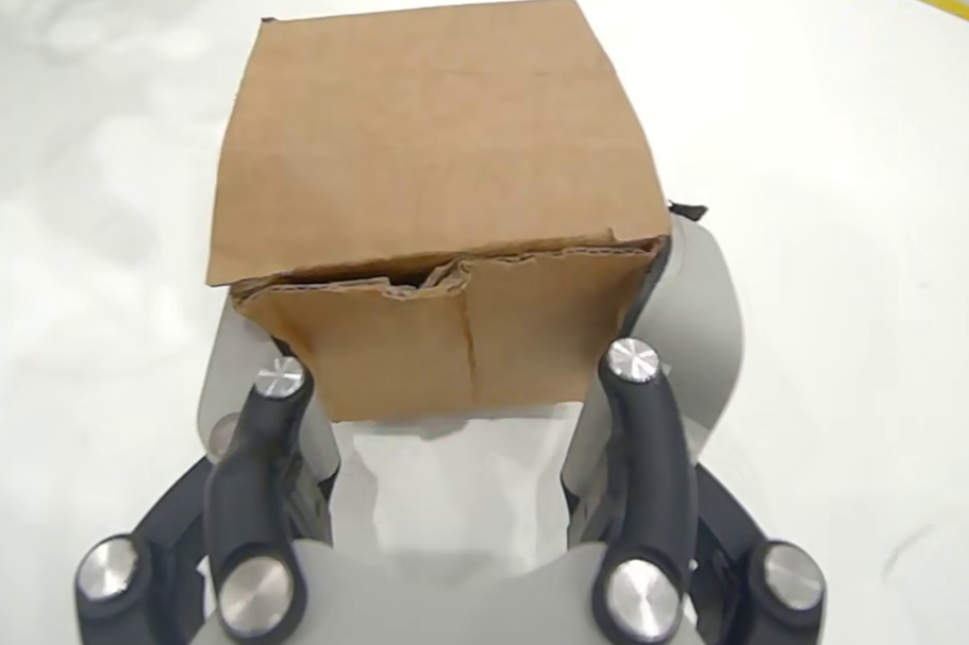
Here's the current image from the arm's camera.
Looking at the picture, what's the actual width of the cardboard at <439, 200>?
a) 5 centimetres
b) 8 centimetres

b

